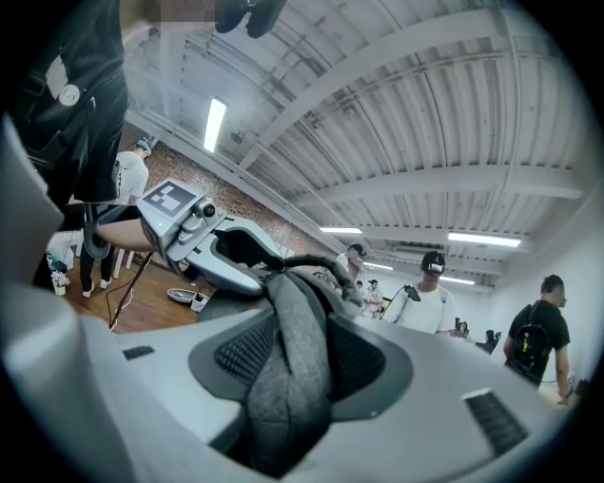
The difference in camera distance, the surface at x=367, y=246 minus the surface at x=250, y=226, is 13.4 ft.
The camera's distance to the surface at x=239, y=116 comes out to 5.8 ft.
From the lens, the surface at x=415, y=203 is about 7.4 ft away.
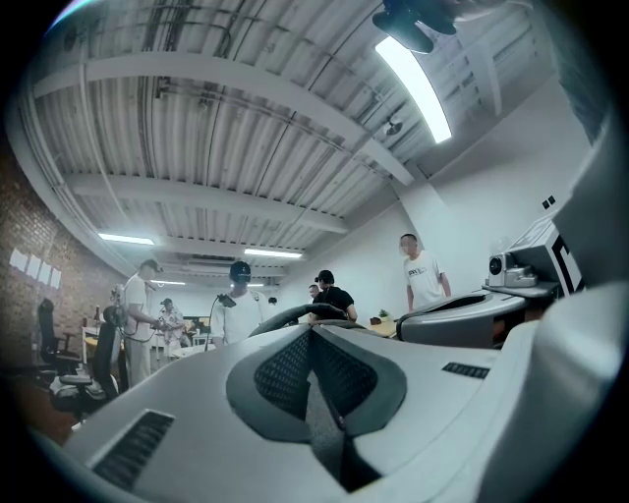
The difference in camera distance, the surface at x=326, y=184 minus the surface at x=239, y=127, is 3.3 ft.
The camera's distance to the surface at x=244, y=177 comes out to 6.2 ft.
From the lens, the surface at x=210, y=220 is about 8.4 ft away.
